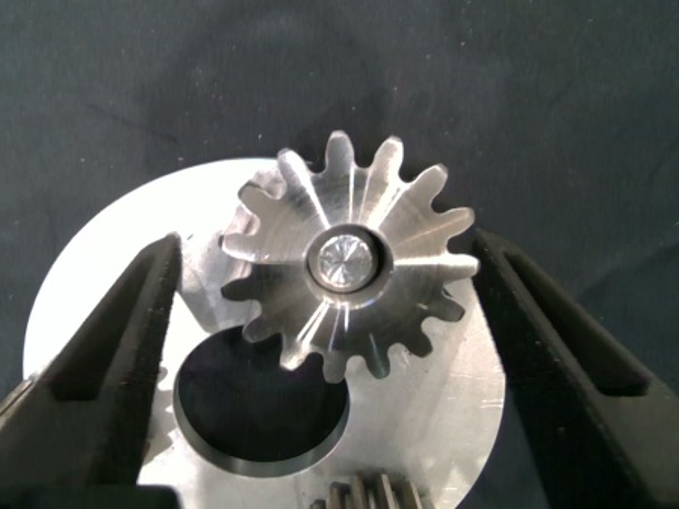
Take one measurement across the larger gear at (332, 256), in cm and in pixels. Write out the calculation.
Physical size: about 5.1 cm
Edge pixels: (233, 256), (472, 256)
Size in the image = 472 - 233 = 239 px
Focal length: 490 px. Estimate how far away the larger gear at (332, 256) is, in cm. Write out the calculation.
Distance = focal length * physical size / size in the image = 490 * 5.1 / 239 = 10.5 cm
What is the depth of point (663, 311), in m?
0.137
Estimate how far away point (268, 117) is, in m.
0.126
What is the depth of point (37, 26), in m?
0.123
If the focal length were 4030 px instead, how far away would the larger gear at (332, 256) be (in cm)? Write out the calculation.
Distance = focal length * physical size / size in the image = 4030 * 5.1 / 239 = 86.0 cm
